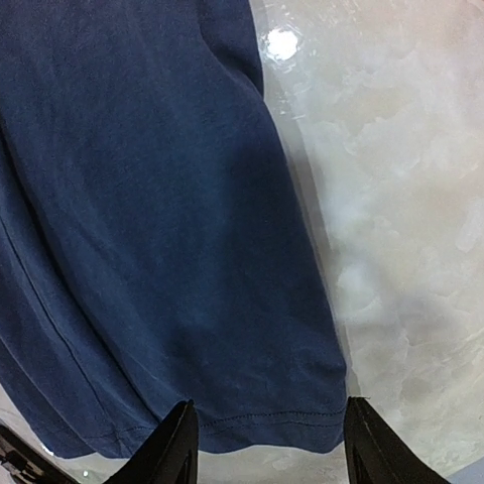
fingertips → the crinkled pale cover located at [407, 113] = 0.12 m
